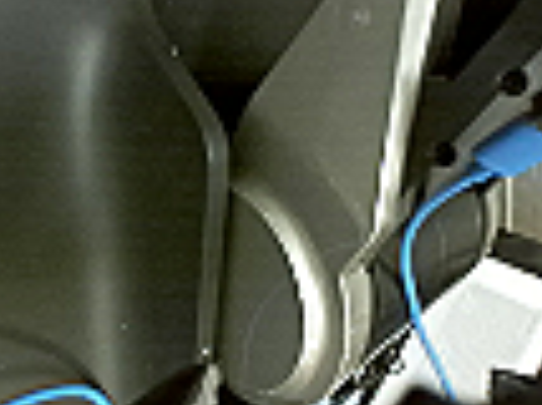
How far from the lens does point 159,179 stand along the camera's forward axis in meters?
0.18

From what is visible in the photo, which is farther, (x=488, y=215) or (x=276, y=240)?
(x=488, y=215)

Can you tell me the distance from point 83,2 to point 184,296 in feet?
0.40

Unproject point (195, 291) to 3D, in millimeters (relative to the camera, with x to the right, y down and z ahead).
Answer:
(-33, 38, 195)

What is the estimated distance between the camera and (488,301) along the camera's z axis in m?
0.89

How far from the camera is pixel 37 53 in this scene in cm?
16.2

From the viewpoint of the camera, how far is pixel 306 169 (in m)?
0.17

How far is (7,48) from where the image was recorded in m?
0.15

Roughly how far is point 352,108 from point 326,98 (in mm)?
11

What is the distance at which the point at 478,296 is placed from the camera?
90.1cm

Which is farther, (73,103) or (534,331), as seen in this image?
(534,331)

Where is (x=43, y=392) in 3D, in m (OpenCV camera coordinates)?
(-0.092, 0.077, 0.180)

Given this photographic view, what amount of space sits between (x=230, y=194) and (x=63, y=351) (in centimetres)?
10.0

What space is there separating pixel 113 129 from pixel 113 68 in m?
0.02

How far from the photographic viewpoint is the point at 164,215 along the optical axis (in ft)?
0.61

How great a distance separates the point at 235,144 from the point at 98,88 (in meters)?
0.06

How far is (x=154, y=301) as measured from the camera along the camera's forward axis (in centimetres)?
20.1

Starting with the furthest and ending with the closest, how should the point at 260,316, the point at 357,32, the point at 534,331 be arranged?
the point at 534,331, the point at 260,316, the point at 357,32

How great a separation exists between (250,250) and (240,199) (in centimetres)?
2.2

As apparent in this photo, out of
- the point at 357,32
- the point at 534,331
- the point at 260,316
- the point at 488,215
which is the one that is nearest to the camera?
the point at 357,32

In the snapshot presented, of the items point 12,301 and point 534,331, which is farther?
point 534,331

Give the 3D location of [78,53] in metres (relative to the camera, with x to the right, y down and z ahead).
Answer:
(-0.073, -0.057, 0.171)

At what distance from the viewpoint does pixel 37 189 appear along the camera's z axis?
0.17 m
